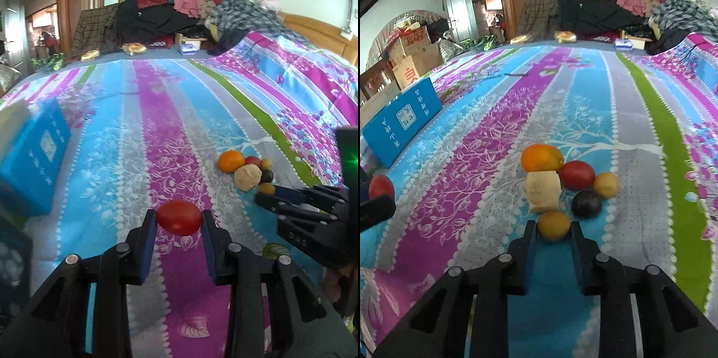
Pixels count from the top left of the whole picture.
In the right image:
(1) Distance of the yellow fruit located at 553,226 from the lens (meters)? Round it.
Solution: 0.11
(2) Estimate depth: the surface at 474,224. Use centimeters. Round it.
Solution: 14
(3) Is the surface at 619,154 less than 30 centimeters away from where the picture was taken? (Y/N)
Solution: Y
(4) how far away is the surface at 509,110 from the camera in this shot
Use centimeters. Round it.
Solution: 24
